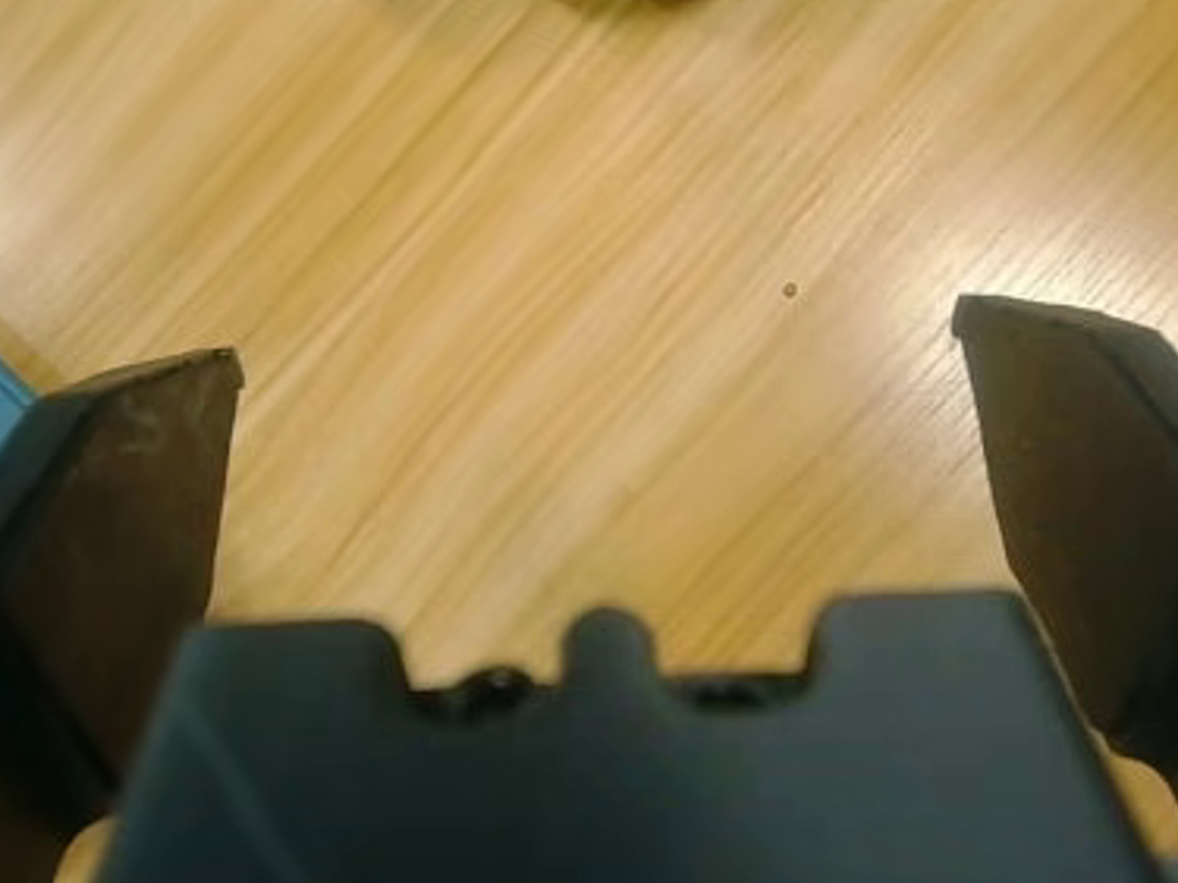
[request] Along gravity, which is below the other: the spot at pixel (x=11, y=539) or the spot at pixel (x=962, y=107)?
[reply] the spot at pixel (x=962, y=107)
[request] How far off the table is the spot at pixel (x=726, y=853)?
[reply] 20.0cm
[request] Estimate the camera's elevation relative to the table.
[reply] 24.7cm
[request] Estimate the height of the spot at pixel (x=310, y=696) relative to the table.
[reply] 19.4cm
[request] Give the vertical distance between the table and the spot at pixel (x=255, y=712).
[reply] 19.5cm
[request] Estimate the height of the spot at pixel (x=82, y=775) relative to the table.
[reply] 16.4cm
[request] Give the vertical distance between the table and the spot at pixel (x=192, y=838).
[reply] 20.0cm
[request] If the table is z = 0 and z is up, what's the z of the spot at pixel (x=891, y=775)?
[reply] 19.6cm
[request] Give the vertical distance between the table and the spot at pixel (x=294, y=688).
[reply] 19.3cm
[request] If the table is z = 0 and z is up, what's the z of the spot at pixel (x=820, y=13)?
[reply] 0.0cm
